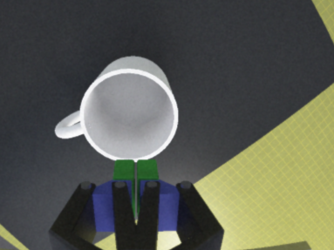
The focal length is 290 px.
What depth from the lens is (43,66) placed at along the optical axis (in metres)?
0.292

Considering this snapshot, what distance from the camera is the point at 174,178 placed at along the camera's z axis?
34.8 cm

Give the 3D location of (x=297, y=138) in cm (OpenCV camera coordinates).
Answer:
(16.2, 1.6, 34.3)

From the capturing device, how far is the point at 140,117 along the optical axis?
0.315 m

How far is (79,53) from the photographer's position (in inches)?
11.44

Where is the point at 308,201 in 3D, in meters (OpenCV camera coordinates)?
(0.205, 0.109, 0.379)

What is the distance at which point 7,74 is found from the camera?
0.291 m

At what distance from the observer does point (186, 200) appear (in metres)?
0.119

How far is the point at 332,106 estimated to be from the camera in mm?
332

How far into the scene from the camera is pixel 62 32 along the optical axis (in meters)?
0.281

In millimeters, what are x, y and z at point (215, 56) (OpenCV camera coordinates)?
(51, -72, 302)

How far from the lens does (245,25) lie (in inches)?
11.51
